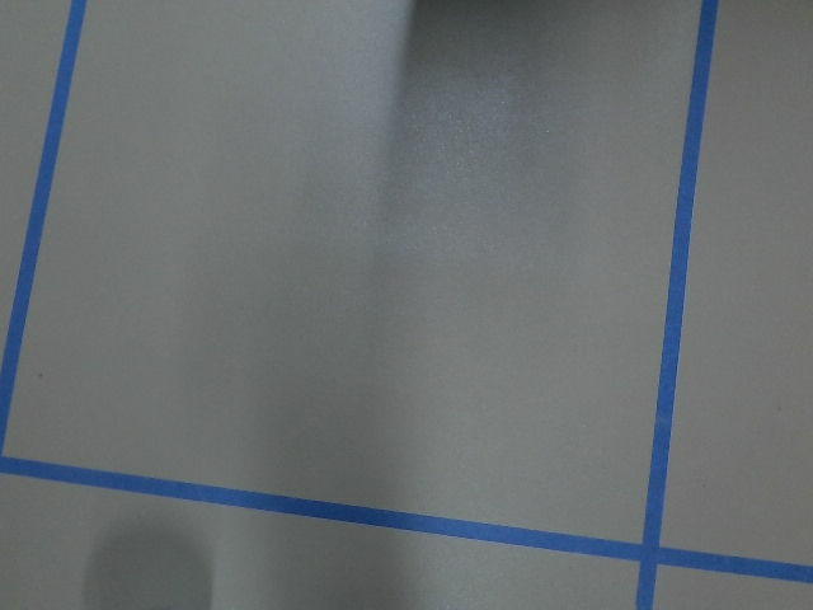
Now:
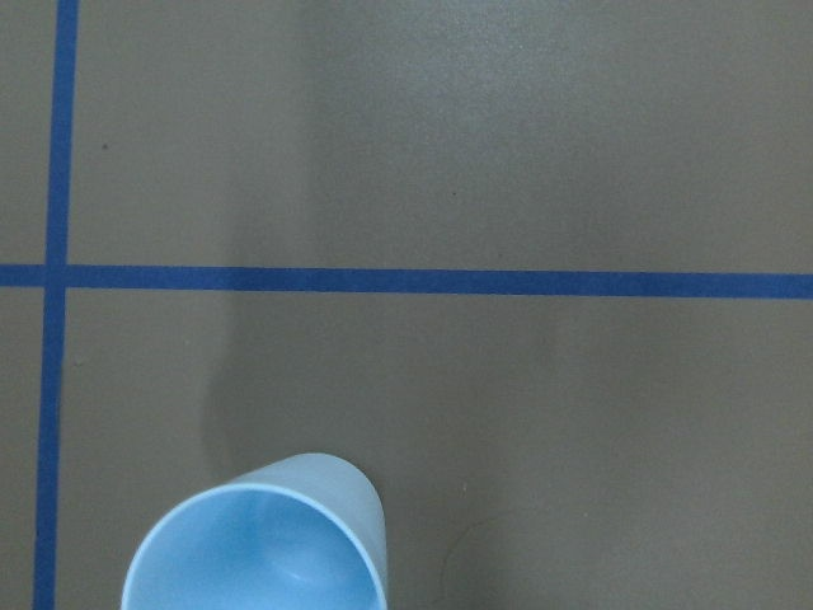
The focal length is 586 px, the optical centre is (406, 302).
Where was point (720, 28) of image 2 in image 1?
[472, 347]
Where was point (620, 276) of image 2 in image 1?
[386, 511]
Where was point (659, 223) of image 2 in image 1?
[416, 477]
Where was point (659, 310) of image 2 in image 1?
[409, 538]
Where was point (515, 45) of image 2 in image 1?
[334, 340]
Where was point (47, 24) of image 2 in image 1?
[9, 278]
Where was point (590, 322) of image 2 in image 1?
[361, 540]
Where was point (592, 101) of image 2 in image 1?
[381, 386]
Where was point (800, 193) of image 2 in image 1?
[512, 468]
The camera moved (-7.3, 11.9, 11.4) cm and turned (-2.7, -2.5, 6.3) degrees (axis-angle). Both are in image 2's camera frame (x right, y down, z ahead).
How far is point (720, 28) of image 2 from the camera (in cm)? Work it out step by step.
Match in image 1: (472, 347)
Lens distortion: small
With the camera's turn undone = (472, 347) rotated by (2.7, 2.5, -6.3) degrees = (501, 311)
Shift in y = 311 − 28 = 283 px
Pixels from centre = 311 − 302 = 9 px
Depth = (focal length × move down − pixels from centre × move ahead) ÷ shift = (586 × 11.9 − 9 × 11.4) ÷ 283 = (6973.4 − 102.6) ÷ 283 = 6870.8 ÷ 283 = 24.3 cm
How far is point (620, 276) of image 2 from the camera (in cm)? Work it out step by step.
Match in image 1: (386, 511)
Lens distortion: small
With the camera's turn undone = (386, 511) rotated by (2.7, 2.5, -6.3) degrees = (433, 480)
Shift in y = 480 − 276 = 204 px
Pixels from centre = 480 − 302 = 178 px
Depth = (focal length × move down − pixels from centre × move ahead) ÷ shift = (586 × 11.9 − 178 × 11.4) ÷ 204 = (6973.4 − 2029.2) ÷ 204 = 4944.2 ÷ 204 = 24.2 cm
